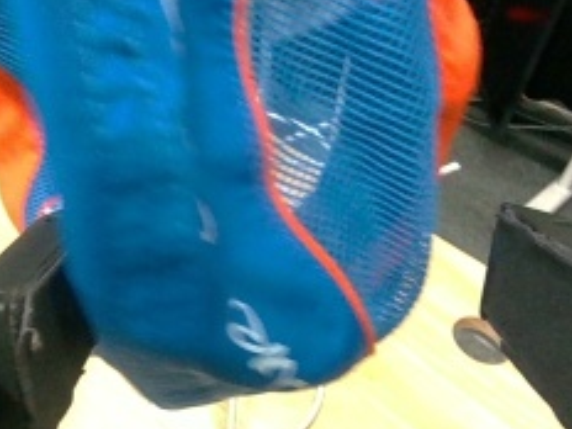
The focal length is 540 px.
<question>Which one is more in the foreground, pixel (361, 410) or pixel (538, 72)?</question>
<answer>It's pixel (361, 410).</answer>
<question>Is pixel (491, 336) more in the foreground than pixel (304, 422)?</question>
<answer>no</answer>
<question>From this vantage point, how far off is pixel (395, 375)? Give it in cm.</question>
<answer>Approximately 43.4 cm.</answer>
<question>What's the length of the vector from pixel (538, 72) to pixel (395, 375)? Give it in cm.</question>
<answer>Roughly 192.9 cm.</answer>
<question>Where along the depth axis is pixel (457, 400), counting from the camera? Give it in cm.</question>
<answer>That's 42.4 cm.</answer>
<question>If I'm looking through this camera, how far away is pixel (395, 366)? Give it in cm.</question>
<answer>The depth is 44.0 cm.</answer>
<question>What's the 3D distance pixel (491, 336) to pixel (361, 410)? Give it in cm.</question>
<answer>Close to 14.3 cm.</answer>
